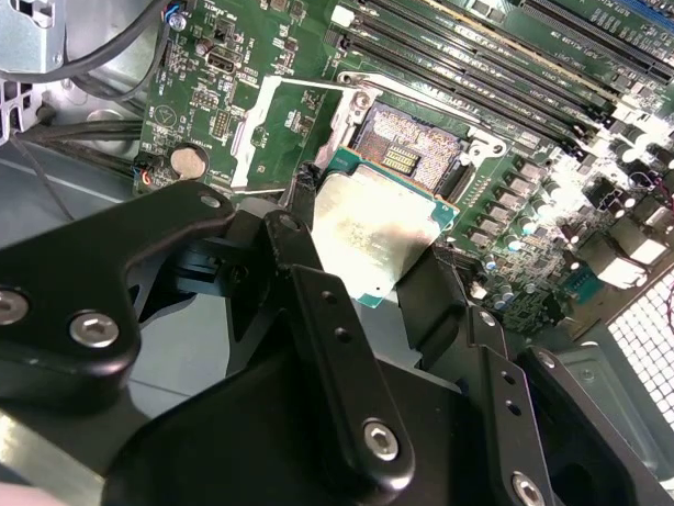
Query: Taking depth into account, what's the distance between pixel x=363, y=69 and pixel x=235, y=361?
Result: 17.2 cm
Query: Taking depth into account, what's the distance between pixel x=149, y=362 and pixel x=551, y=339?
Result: 26.7 cm
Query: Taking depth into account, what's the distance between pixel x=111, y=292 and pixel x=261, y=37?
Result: 18.5 cm
